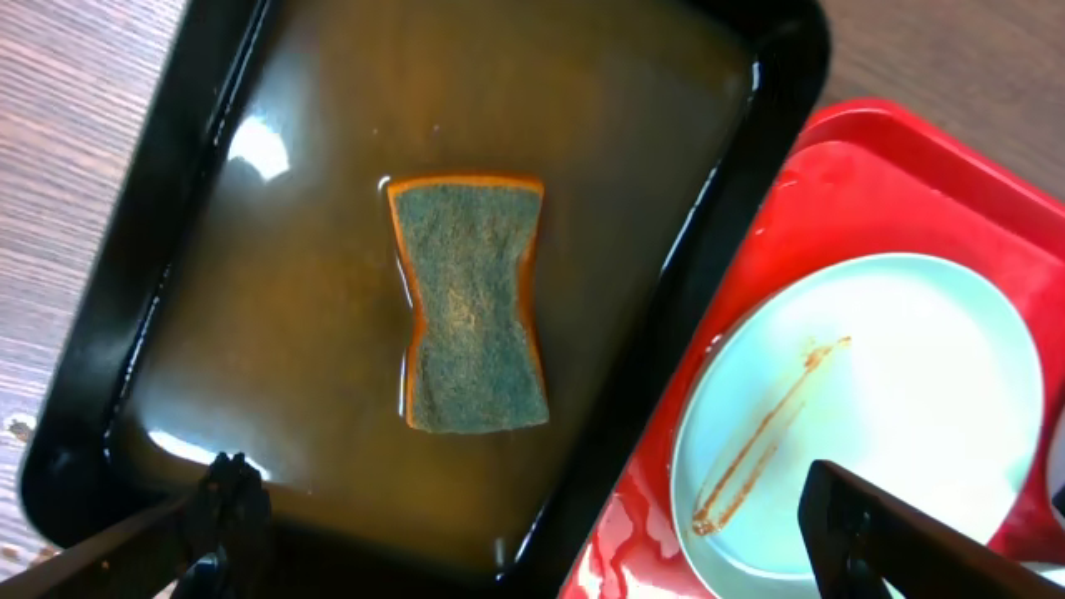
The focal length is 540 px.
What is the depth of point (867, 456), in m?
0.268
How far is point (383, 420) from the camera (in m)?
0.225
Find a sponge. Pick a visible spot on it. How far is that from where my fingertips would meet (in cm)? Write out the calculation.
Where the fingertips would meet: pixel (528, 491), depth: about 9.5 cm
Sponge: pixel (475, 300), depth: about 19.4 cm
Forward = object depth - fingertip depth = 19.4 - 9.5 = 9.9 cm
Right of the fingertips: about -2.0 cm
Down from the fingertips: about -3.4 cm
Distance = sqrt(forward^2 + right^2 + down^2) = sqrt(9.9^2 + (-2.0)^2 + (-3.4)^2) = 10.7 cm
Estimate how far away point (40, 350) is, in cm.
20.0
